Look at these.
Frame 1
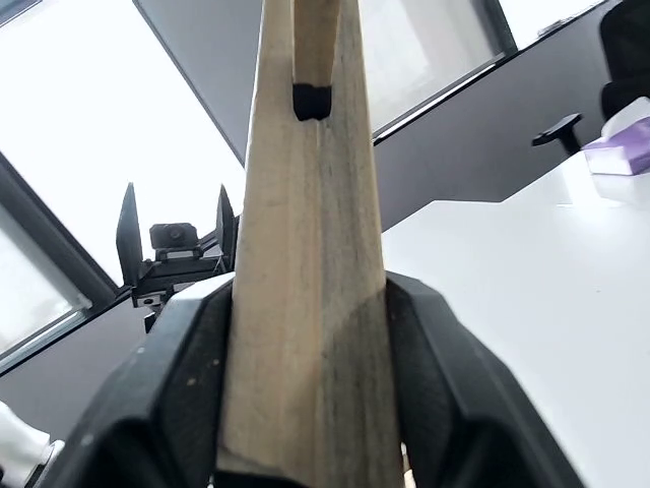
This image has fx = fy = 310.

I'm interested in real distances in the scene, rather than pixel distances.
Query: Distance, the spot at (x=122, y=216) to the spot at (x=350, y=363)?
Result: 23.0 cm
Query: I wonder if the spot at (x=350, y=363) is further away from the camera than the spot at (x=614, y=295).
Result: Nope
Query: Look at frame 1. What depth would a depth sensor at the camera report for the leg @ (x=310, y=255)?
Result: 8.3 cm
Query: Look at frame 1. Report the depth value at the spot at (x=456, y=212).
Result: 81.3 cm
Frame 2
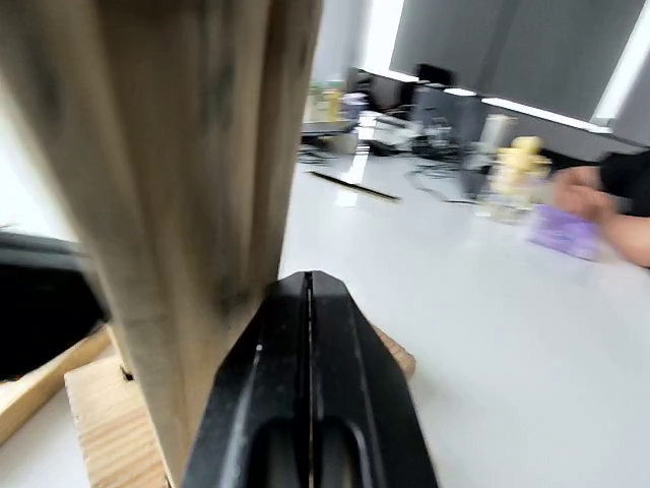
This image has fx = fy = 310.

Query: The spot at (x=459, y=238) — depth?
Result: 60.1 cm
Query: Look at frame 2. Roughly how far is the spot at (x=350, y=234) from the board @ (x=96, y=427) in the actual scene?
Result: 41.0 cm
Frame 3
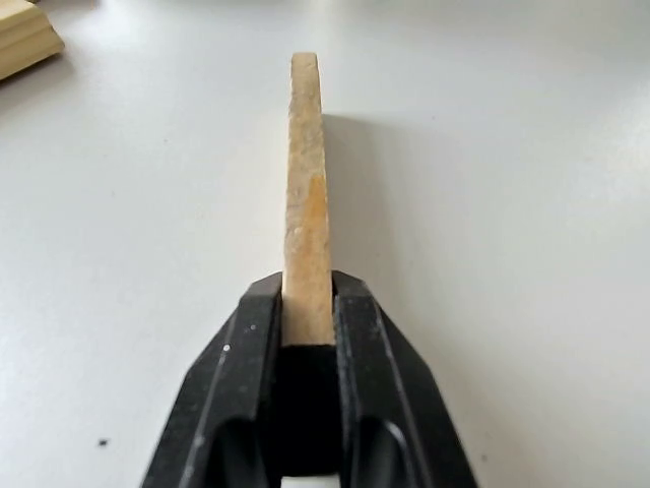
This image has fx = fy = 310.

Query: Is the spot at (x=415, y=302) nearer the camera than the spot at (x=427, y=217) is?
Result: Yep
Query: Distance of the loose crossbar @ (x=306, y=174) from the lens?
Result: 10.4 cm
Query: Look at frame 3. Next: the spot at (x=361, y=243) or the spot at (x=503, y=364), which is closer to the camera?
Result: The spot at (x=503, y=364)
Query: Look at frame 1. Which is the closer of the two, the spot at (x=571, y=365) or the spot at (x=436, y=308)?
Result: The spot at (x=436, y=308)
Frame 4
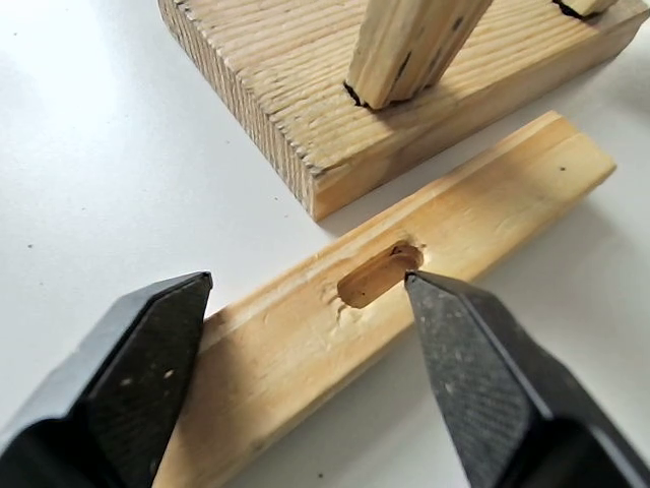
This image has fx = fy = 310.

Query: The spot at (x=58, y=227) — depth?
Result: 11.0 cm
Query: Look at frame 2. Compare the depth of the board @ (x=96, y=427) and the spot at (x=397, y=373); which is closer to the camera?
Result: The spot at (x=397, y=373)
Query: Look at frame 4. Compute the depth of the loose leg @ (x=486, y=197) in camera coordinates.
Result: 11.1 cm
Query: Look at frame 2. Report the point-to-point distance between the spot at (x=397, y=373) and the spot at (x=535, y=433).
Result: 30.4 cm
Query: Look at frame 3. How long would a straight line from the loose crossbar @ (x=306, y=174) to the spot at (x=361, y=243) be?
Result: 3.5 cm
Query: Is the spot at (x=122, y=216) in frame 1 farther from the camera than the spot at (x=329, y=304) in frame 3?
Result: Yep
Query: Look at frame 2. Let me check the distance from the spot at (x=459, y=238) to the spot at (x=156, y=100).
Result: 62.8 cm
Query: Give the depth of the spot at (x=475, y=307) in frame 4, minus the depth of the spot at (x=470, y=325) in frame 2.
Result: -31.8 cm
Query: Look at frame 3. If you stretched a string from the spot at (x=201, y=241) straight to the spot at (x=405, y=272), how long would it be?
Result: 7.9 cm
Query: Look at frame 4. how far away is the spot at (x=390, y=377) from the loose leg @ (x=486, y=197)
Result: 7.2 cm
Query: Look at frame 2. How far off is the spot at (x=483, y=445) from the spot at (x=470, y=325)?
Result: 15.7 cm
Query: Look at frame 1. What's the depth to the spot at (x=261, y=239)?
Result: 8.5 cm
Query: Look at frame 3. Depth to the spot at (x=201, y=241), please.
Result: 12.1 cm
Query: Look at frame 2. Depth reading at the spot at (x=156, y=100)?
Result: 5.4 cm
